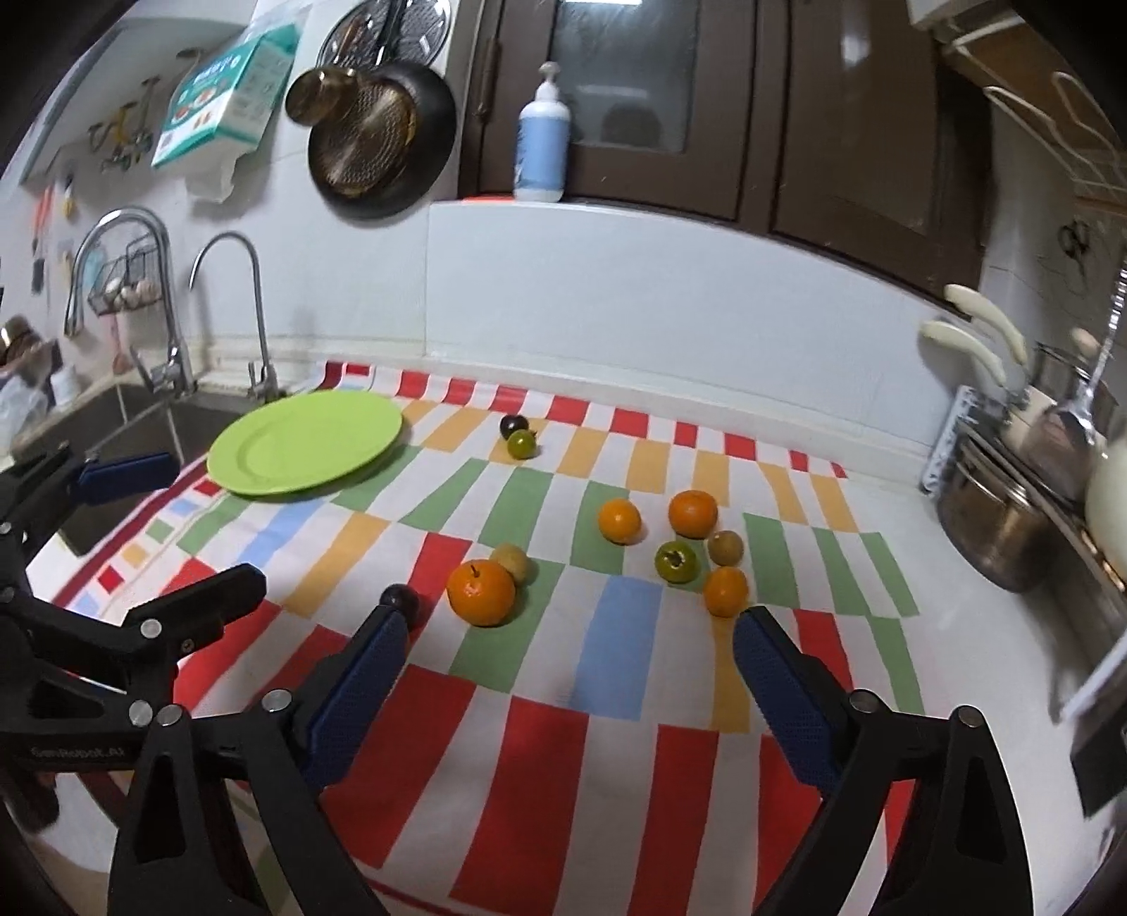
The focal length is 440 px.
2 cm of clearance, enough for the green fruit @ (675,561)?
no
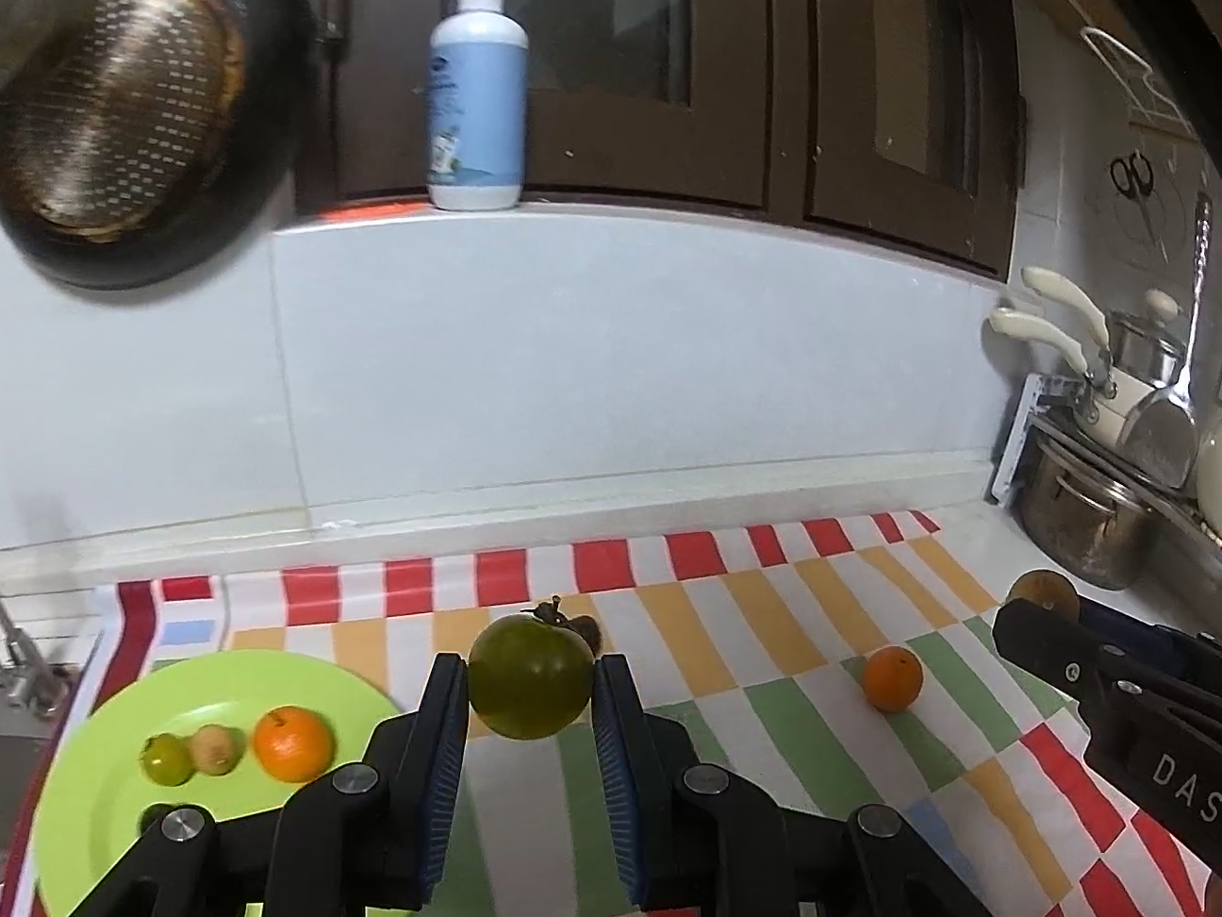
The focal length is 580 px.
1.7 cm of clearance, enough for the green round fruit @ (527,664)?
no
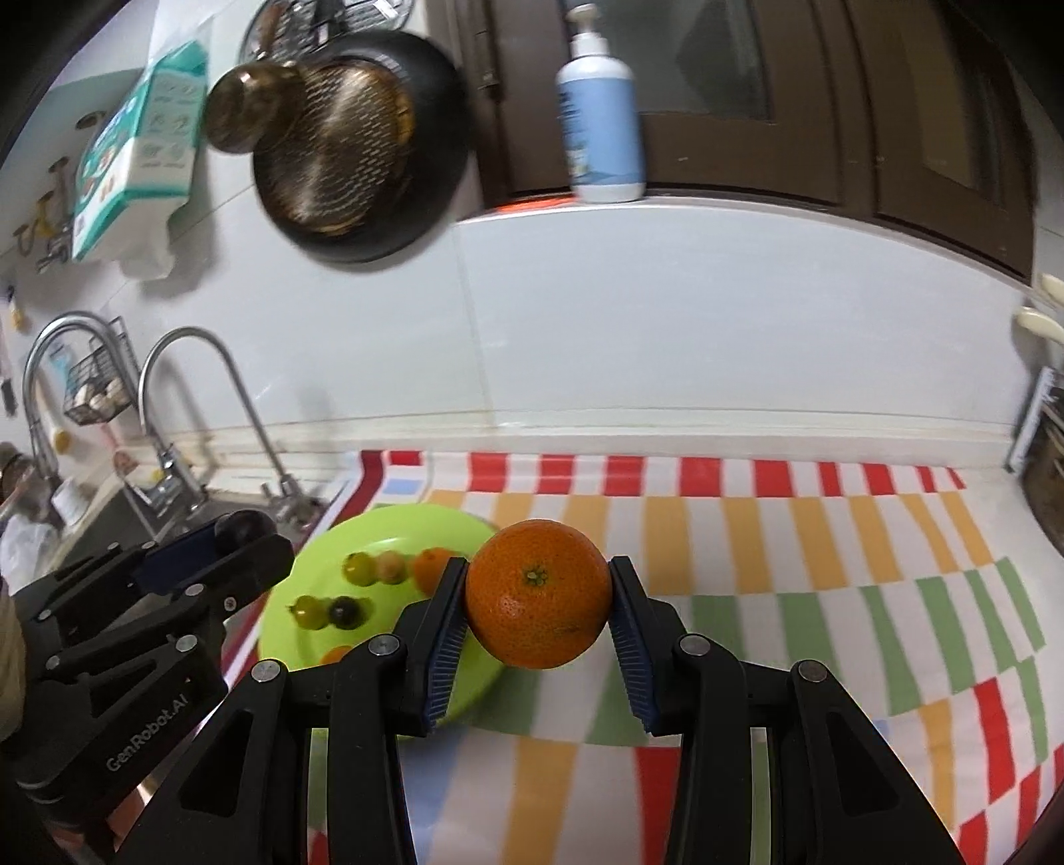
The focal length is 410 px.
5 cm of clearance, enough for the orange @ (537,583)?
yes
